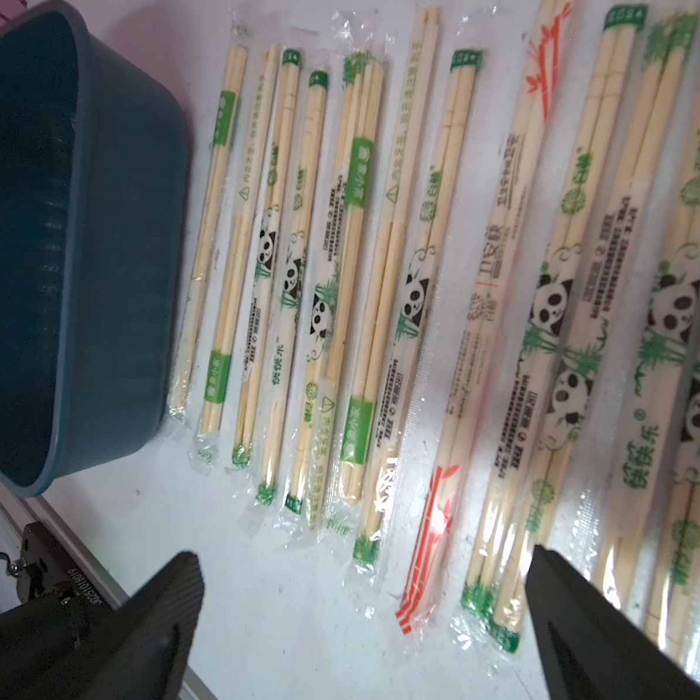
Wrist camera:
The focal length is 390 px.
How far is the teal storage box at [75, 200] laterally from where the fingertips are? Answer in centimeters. 14.6 left
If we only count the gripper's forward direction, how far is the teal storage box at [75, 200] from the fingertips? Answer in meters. 0.137
